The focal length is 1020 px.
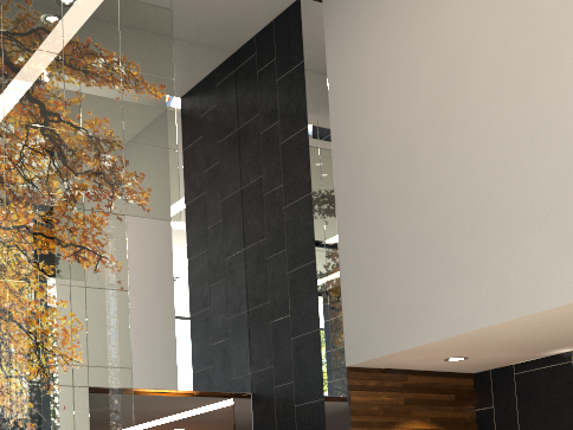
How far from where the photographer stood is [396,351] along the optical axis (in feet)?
23.8

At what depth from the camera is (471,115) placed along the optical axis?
6.97 meters

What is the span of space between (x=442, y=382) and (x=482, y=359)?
553 mm

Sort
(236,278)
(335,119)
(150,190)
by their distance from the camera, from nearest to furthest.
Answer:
(150,190)
(335,119)
(236,278)

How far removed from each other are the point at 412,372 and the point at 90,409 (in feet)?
8.54

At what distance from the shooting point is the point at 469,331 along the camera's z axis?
21.9ft

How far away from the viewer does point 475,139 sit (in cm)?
690

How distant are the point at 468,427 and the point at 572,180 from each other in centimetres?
278

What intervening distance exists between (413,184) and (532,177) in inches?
43.4

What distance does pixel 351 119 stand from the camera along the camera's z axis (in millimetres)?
8088

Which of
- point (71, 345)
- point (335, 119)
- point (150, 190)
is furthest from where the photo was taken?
point (335, 119)

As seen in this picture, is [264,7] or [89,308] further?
[264,7]

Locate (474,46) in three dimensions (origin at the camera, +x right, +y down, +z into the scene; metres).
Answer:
(1.22, -1.06, 7.05)

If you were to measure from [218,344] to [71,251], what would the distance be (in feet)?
6.46

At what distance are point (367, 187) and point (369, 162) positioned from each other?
181mm

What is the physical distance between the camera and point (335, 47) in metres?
8.39

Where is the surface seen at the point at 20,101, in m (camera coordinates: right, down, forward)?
(-1.86, -0.78, 7.35)

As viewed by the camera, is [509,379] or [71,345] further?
[509,379]

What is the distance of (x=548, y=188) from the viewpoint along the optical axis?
630cm

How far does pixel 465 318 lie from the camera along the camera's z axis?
6.72 m

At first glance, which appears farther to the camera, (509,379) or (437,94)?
(509,379)

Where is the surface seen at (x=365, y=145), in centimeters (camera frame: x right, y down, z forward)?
(58, -50, 789)

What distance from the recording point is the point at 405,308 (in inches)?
285
